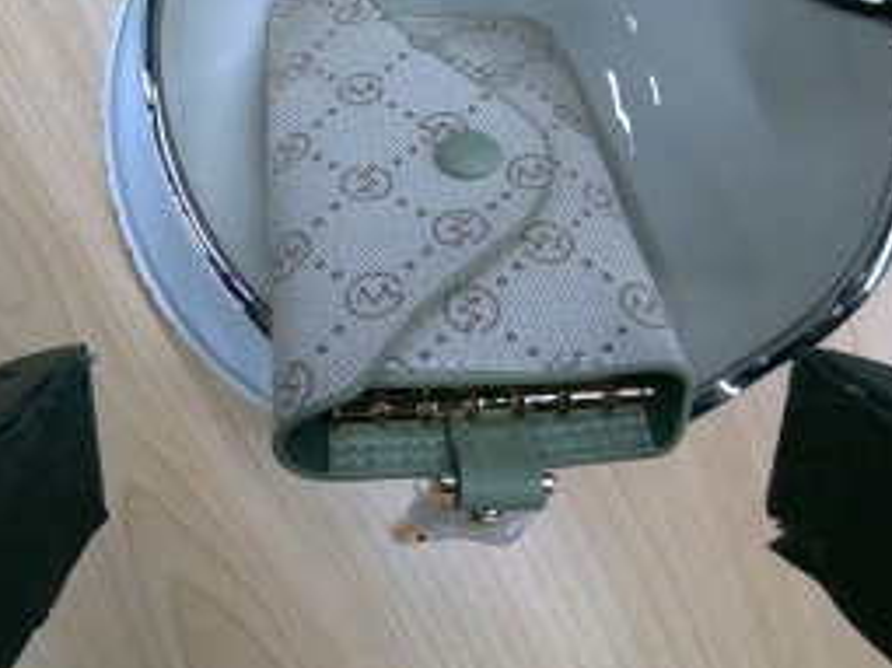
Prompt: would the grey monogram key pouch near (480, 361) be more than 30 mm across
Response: yes

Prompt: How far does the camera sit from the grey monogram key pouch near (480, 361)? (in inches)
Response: roughly 4.3 in

